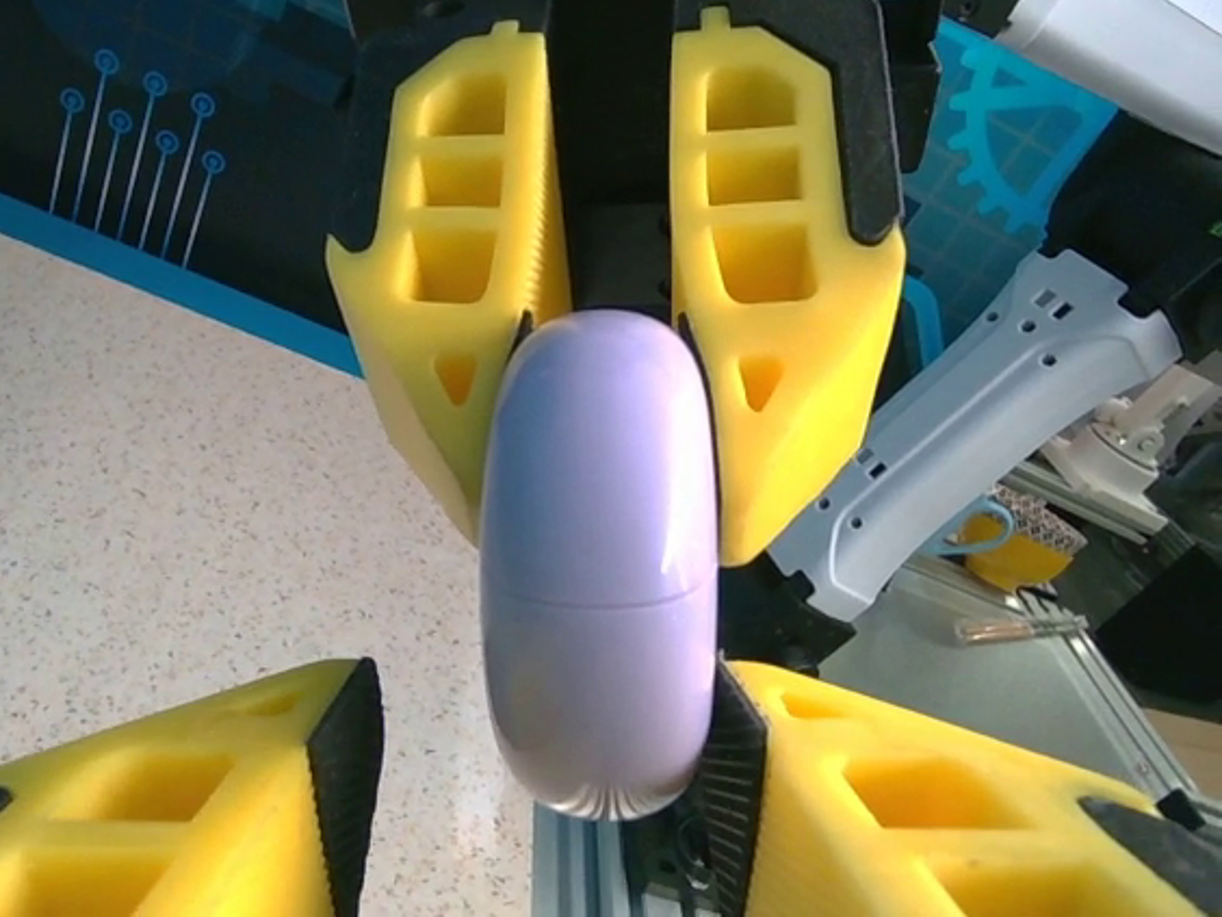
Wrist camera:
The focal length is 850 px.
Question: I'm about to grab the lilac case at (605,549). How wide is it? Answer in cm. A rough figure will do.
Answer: 2 centimeters

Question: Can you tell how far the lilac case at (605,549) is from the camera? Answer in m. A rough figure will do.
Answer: 0.07 meters

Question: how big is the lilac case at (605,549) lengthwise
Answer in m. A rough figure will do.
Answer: 0.05 meters

